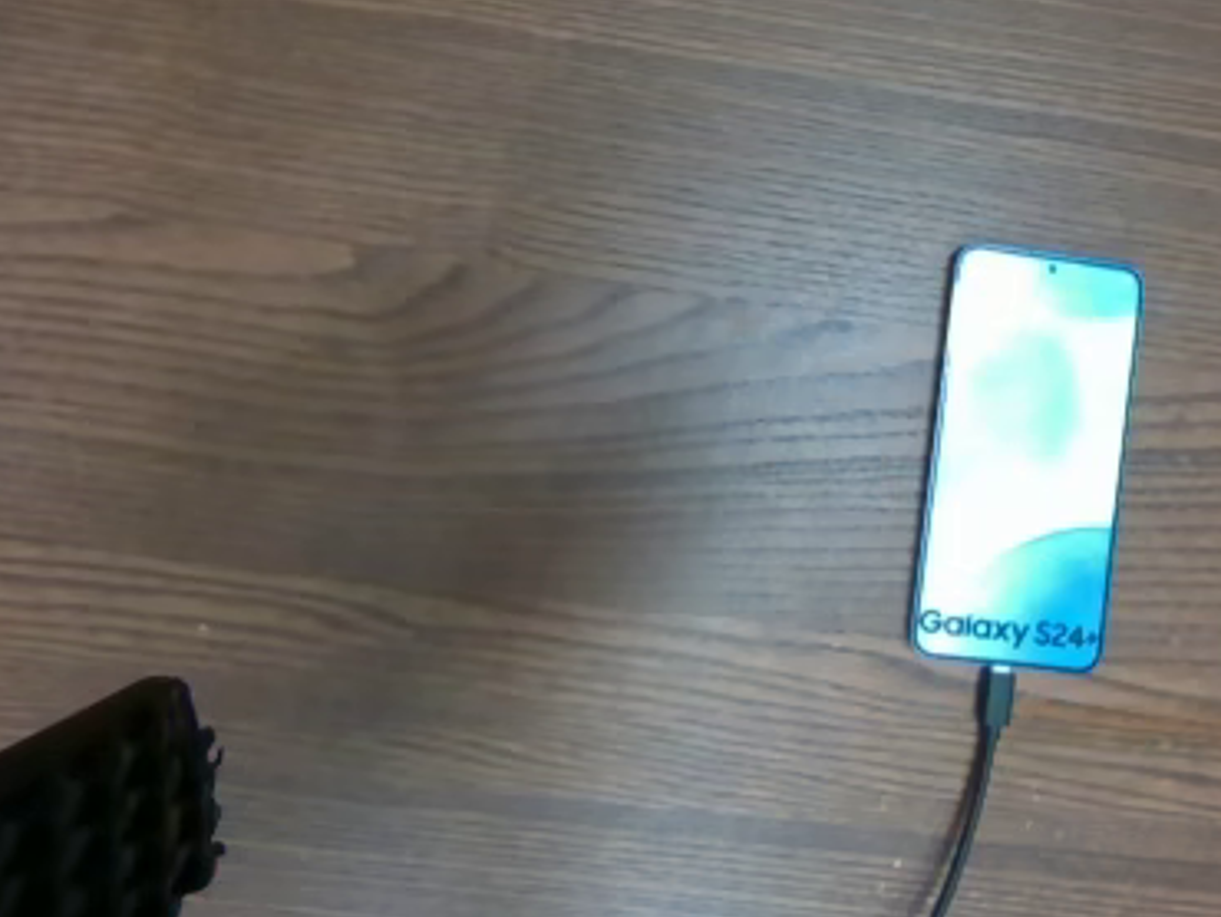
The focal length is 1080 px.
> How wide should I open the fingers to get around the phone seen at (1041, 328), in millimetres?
75
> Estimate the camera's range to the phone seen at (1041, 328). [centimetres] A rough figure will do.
41
